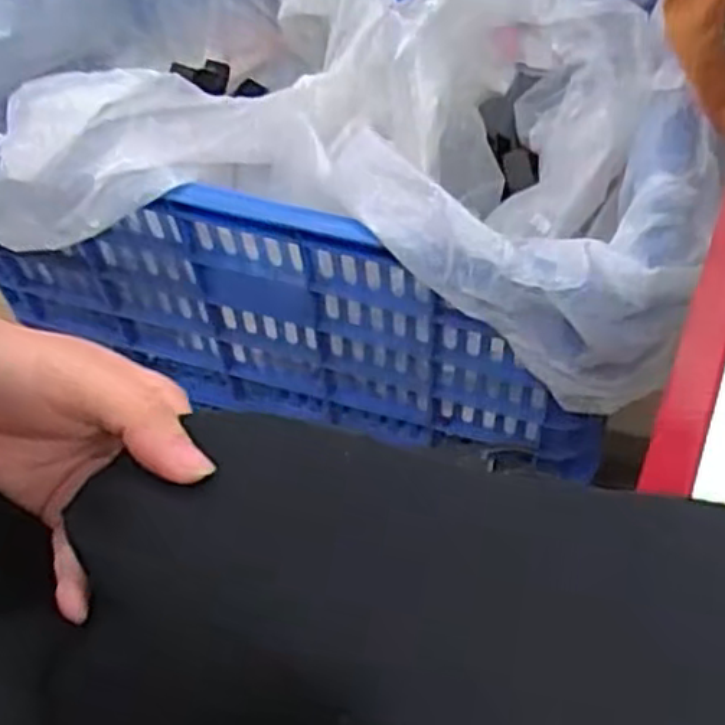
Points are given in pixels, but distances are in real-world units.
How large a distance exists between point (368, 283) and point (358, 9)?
338 millimetres

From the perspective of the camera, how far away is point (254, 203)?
2.066ft

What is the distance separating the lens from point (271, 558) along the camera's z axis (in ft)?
0.983

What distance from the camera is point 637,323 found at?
56.3 centimetres

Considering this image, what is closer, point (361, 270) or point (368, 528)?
point (368, 528)

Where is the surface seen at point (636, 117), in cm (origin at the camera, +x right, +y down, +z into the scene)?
(20.6, -18.4, 66.2)

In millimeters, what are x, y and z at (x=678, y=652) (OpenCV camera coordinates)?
(96, 88, 272)

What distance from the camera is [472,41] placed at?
815mm

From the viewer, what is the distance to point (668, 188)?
1.977ft

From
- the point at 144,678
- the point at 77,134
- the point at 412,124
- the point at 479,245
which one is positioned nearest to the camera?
the point at 144,678

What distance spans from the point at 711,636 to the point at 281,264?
47.4 centimetres

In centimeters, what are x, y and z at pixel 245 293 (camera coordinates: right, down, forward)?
(-9.1, -5.5, 72.5)

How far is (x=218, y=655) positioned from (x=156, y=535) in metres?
0.042

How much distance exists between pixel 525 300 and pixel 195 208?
24.4 centimetres

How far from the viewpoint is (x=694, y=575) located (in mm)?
281

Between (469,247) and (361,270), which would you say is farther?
(361,270)

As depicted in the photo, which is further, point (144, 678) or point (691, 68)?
point (691, 68)

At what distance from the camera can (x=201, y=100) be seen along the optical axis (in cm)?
66.2

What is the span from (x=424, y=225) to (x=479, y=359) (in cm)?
14.7

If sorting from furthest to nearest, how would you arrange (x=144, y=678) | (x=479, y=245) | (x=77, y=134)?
(x=77, y=134) → (x=479, y=245) → (x=144, y=678)

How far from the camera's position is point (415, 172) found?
1.921 ft

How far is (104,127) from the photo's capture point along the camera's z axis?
2.078 feet

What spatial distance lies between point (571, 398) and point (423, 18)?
1.083 ft
